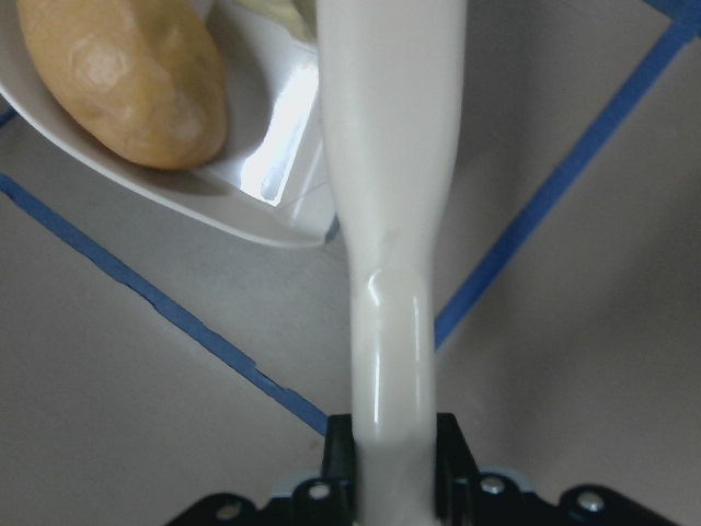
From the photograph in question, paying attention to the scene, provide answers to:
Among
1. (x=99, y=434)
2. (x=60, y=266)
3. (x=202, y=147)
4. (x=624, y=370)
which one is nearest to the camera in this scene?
(x=202, y=147)

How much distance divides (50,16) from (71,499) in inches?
11.85

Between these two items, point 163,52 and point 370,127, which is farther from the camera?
point 163,52

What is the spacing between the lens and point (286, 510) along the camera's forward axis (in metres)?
0.110

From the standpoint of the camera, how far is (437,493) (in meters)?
0.140

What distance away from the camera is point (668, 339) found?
0.883 feet

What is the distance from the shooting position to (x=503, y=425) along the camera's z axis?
0.957 ft

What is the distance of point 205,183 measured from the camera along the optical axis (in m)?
0.280

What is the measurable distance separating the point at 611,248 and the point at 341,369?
0.161 m

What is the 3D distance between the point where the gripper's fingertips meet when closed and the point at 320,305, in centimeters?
13.9

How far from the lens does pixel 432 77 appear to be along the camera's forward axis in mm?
140

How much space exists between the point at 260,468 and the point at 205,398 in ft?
0.184

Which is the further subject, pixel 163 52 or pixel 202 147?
pixel 202 147

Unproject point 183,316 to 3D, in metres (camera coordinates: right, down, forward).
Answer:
(-0.101, 0.032, 0.303)

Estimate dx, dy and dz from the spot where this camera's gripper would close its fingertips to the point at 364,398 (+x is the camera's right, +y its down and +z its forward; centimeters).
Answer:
(-0.9, -2.1, -2.0)

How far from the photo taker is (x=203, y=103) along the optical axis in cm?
23.7

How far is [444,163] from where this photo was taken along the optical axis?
144mm

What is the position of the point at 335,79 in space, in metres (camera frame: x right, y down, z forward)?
(-0.005, -0.051, 0.143)

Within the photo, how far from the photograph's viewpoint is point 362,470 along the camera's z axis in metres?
0.137

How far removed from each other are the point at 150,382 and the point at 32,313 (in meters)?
0.086

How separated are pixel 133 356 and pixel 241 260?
9.5 cm

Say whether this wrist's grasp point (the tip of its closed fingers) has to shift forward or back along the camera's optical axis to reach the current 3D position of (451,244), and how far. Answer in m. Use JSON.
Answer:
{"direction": "forward", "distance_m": 0.113}

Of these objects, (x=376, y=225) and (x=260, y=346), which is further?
(x=260, y=346)

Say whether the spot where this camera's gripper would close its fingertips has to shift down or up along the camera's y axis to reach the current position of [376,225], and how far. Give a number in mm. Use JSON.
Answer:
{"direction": "up", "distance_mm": 68}

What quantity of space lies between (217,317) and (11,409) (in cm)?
16.2

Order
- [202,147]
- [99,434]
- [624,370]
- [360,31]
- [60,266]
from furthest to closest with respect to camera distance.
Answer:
[99,434], [60,266], [624,370], [202,147], [360,31]

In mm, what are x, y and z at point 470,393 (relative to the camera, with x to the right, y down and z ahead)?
(67, 74, 290)
